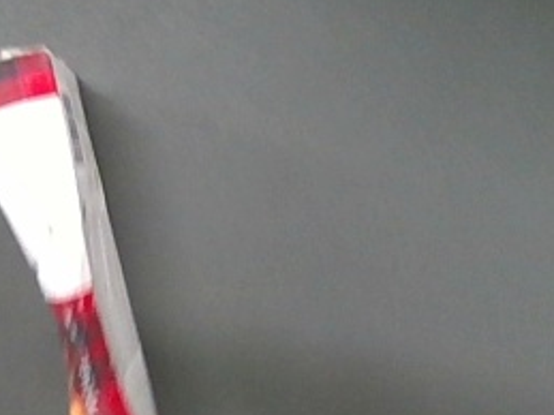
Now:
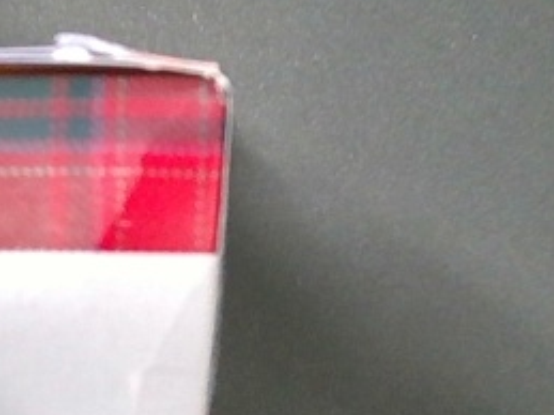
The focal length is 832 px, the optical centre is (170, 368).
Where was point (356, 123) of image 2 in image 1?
[134, 67]
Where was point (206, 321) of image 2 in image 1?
[60, 120]
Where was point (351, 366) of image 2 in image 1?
[167, 176]
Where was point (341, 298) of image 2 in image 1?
[152, 146]
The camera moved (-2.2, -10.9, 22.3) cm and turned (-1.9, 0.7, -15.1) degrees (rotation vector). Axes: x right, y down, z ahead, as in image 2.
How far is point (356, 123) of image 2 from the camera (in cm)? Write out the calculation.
Match in image 1: (134, 67)
Lens distortion: small
Without the rotation = (134, 67) rotated by (1.9, -0.7, 15.1) degrees = (208, 35)
Disparity in x = 208 - 356 = -148 px
Pixels from centre = 208 - 170 = 38 px
Depth = (focal length * move right - pixels from centre * move ahead) / disparity = (832 * (-2.2) - 38 * 22.3) / (-148) = (-1830.4 - 847.4) / (-148) = -2677.8 / (-148) = 18.1 cm
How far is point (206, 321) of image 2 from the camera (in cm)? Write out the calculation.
Match in image 1: (60, 120)
Lens distortion: small
Without the rotation = (60, 120) rotated by (1.9, -0.7, 15.1) degrees = (121, 68)
Disparity in y = 68 - 321 = -253 px
Pixels from centre = 68 - 368 = -300 px
Depth = (focal length * move down - pixels from centre * move ahead) / disparity = (832 * (-10.9) - (-300) * 22.3) / (-253) = (-9068.8 - (-6690)) / (-253) = -2378.8 / (-253) = 9.4 cm
